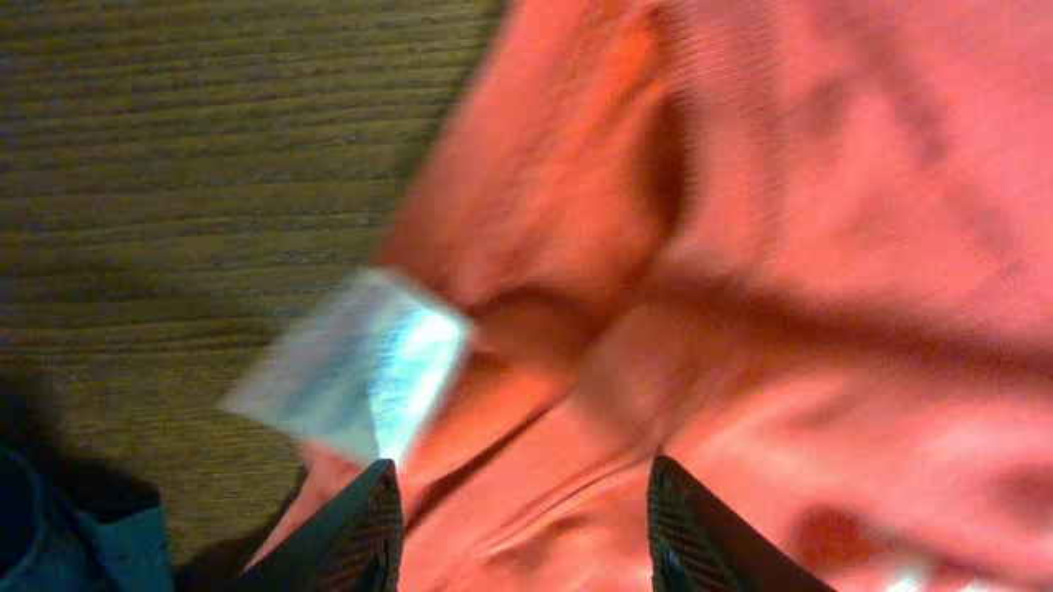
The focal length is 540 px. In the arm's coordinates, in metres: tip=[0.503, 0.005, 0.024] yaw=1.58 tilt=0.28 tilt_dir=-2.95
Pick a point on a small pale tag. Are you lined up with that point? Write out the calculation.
Small pale tag: at (346, 385)
Spot straight below the gripper: (531, 416)
Error right in the picture: about -0.044 m
Error up in the picture: about 0.006 m
Picture right, in the arm's axes = (cos(yaw), sin(yaw)) = (cos(1.58), sin(1.58)) = (-0.009, 1.000)
Picture up, in the arm's axes = (-sin(yaw), cos(yaw)) = (-1.000, -0.009)
Move = error right * picture right + error up * picture up = -0.044 * (-0.009, 1.000) + 0.006 * (-1.000, -0.009) = (-0.006, -0.044) m
Target = tip + move = (0.503, 0.005) + (-0.006, -0.044) = (0.497, -0.039) m
Length of the move = sqrt((-0.006)^2 + (-0.044)^2) = 0.044 m
Lined up (within 0.02 m)? 0.044 >= 0.02, so no
